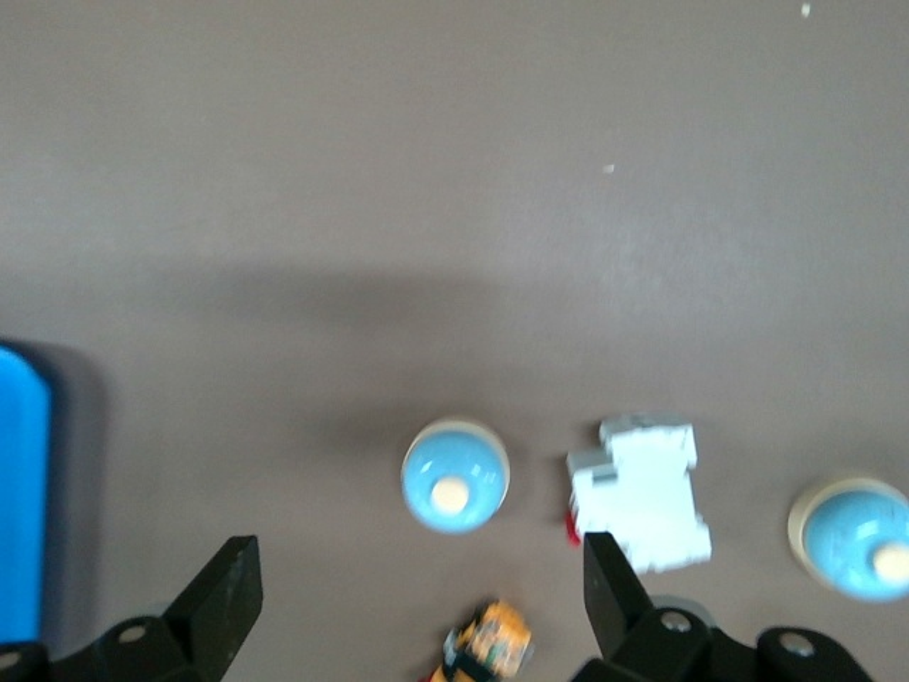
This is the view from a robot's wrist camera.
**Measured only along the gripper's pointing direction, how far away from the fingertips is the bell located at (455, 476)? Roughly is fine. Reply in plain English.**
The bell located at (455, 476): 13 cm.

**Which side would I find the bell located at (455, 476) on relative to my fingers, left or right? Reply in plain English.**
Right.

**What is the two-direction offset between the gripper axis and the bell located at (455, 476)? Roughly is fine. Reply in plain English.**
Shift 1 cm right and 3 cm down.

